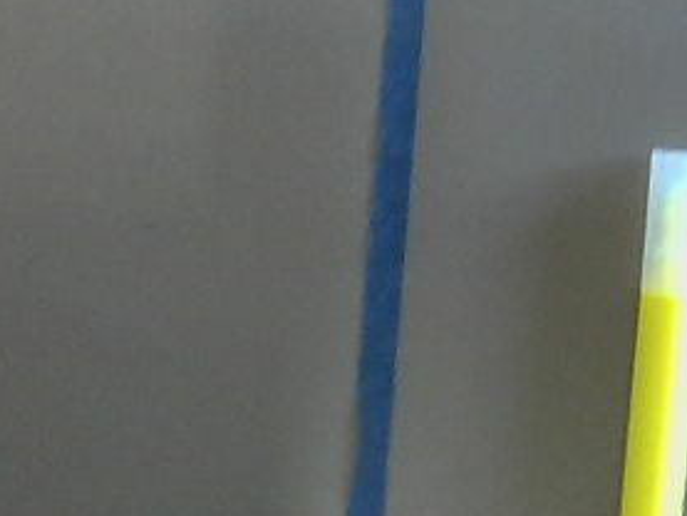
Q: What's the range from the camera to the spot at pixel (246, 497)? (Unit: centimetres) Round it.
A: Estimated at 31 cm.
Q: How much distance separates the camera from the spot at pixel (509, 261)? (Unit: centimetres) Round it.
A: Estimated at 30 cm.
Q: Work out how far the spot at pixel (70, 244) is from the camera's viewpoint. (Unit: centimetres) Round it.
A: Estimated at 31 cm.
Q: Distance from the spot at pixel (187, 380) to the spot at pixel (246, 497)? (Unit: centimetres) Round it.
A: I get 3 cm.
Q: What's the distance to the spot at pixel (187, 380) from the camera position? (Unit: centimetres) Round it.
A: Around 31 cm.
